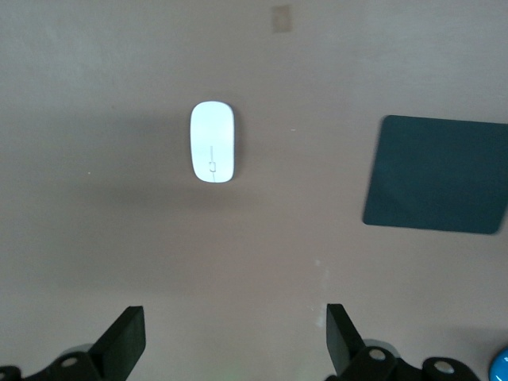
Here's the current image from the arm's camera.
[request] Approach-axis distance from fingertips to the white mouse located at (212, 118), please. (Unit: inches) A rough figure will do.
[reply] 10 in.
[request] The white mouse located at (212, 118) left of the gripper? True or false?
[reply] True.
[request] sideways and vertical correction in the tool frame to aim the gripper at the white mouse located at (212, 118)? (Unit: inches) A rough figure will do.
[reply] 2 in to the left, 6 in up.
